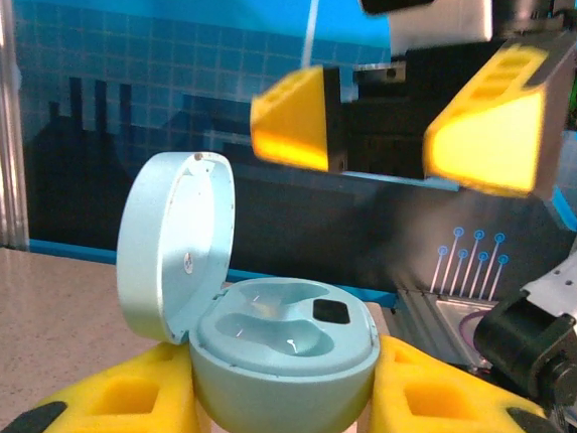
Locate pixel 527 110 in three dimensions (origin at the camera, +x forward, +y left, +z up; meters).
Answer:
(0.121, -0.073, 0.033)

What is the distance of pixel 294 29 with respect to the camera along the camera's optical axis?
60.6 centimetres

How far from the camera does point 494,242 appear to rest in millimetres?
694

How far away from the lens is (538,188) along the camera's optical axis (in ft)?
0.440

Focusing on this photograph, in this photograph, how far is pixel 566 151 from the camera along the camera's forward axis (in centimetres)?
64.3

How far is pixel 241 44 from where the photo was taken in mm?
615

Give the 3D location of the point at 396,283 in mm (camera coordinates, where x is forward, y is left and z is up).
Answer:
(725, -198, -123)

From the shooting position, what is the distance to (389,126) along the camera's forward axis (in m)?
0.221

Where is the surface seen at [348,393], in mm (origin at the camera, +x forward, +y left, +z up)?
(68, -11, -31)

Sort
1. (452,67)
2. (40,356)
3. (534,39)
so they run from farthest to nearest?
1. (40,356)
2. (452,67)
3. (534,39)

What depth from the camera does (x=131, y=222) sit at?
0.064m

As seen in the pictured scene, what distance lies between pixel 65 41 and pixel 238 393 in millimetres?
729

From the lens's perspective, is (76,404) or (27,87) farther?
(27,87)

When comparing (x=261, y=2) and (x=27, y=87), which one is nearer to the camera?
(x=261, y=2)

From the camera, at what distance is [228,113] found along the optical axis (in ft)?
2.125

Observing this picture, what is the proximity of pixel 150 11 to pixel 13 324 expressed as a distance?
492 millimetres

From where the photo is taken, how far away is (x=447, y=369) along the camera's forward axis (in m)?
0.074

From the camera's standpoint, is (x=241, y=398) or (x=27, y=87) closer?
(x=241, y=398)

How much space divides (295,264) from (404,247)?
0.647 ft

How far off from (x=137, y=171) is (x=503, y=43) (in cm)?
61.9

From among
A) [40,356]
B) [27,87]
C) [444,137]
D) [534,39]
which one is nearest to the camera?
[444,137]

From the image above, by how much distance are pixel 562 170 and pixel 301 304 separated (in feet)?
2.372

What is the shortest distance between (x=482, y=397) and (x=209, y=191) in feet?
0.242
